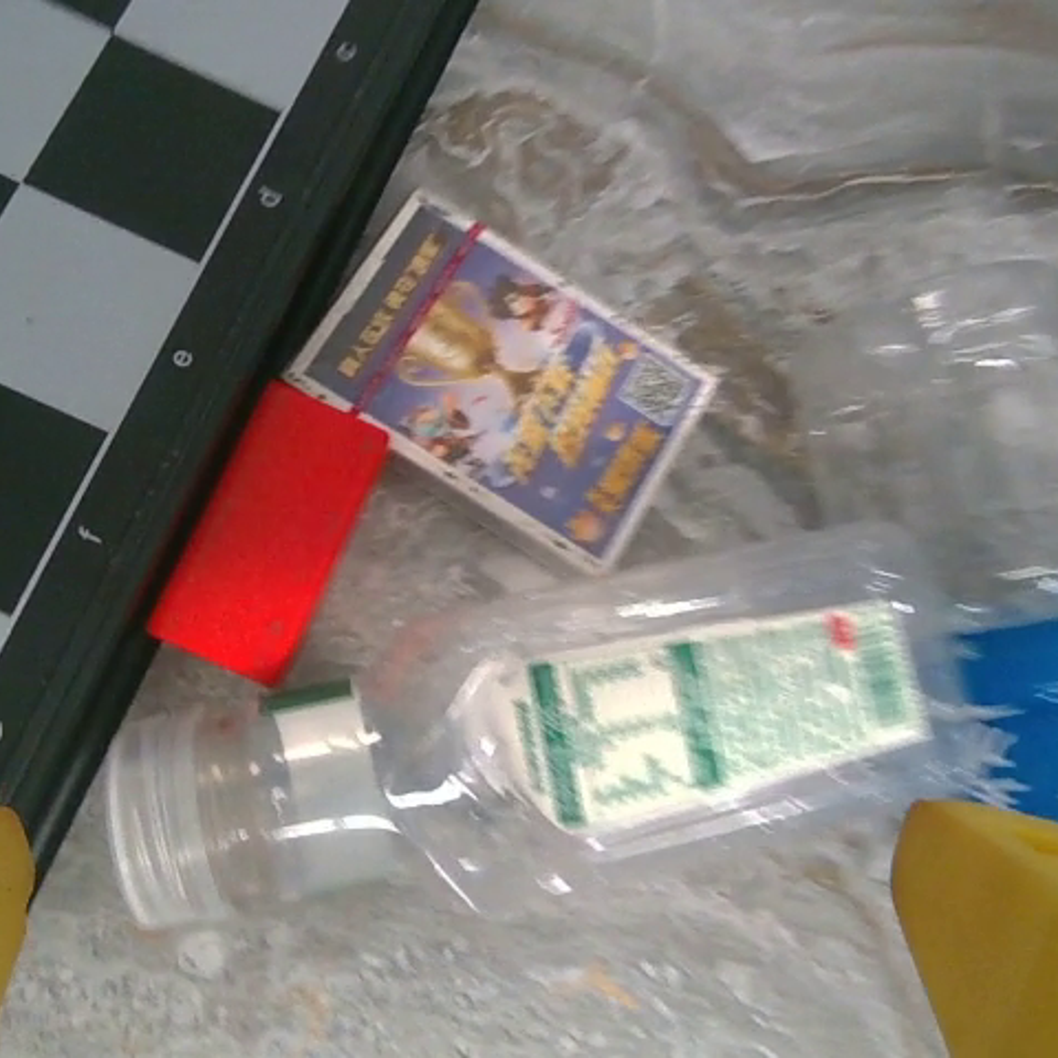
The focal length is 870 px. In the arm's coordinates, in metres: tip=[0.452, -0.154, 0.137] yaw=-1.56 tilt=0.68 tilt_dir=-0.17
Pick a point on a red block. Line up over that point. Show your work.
Red block: at (245, 589)
Going straight down, the gripper lands at: (402, 800)
Error right in the picture ≈ -0.032 m
Error up in the picture ≈ 0.040 m
Picture right, in the arm's axes = (cos(yaw), sin(yaw)) = (cos(-1.56), sin(-1.56)) = (0.011, -1.000)
Picture up, in the arm's axes = (-sin(yaw), cos(yaw)) = (1.000, 0.011)
Move = error right × picture right + error up × picture up = -0.032 × (0.011, -1.000) + 0.040 × (1.000, 0.011) = (0.040, 0.032) m
Target = tip + move = (0.452, -0.154) + (0.040, 0.032) = (0.492, -0.122) m
Distance to move = √(0.040² + 0.032²) = 0.051 m
Lined up before the move (within 0.02 m)? 0.051 ≥ 0.02, so no
